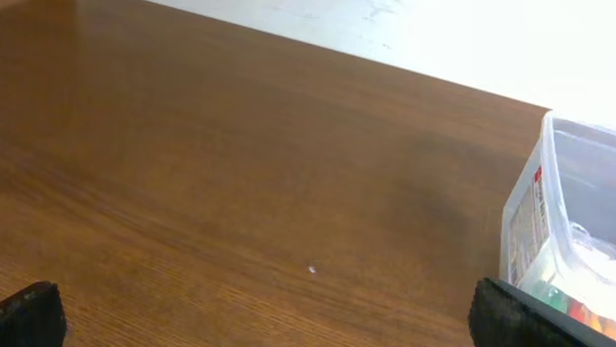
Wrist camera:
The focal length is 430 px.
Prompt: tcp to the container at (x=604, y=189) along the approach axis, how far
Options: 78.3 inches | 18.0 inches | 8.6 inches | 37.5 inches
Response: 8.6 inches

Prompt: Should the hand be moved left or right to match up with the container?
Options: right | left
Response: right

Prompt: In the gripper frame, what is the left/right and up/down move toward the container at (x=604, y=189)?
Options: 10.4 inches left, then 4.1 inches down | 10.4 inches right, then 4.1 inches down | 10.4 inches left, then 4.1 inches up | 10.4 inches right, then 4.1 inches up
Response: 10.4 inches right, then 4.1 inches down

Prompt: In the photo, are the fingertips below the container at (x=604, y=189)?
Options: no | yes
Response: yes

